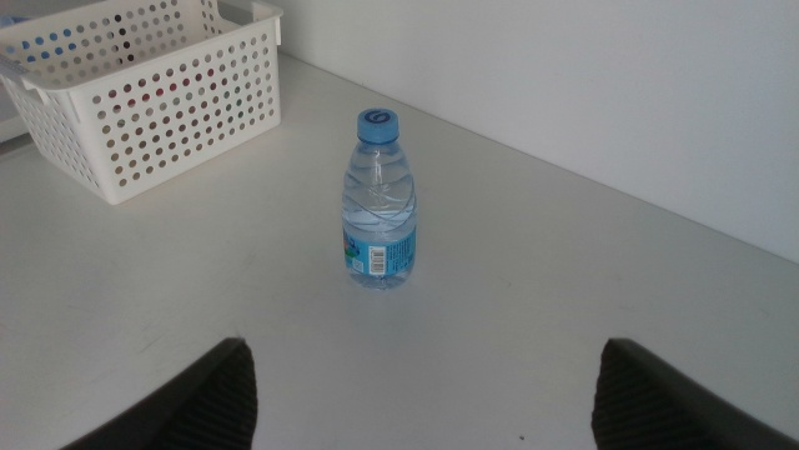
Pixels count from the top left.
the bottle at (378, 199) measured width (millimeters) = 60
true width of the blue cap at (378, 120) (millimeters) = 30
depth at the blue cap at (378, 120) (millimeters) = 431
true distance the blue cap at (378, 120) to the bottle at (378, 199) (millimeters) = 62
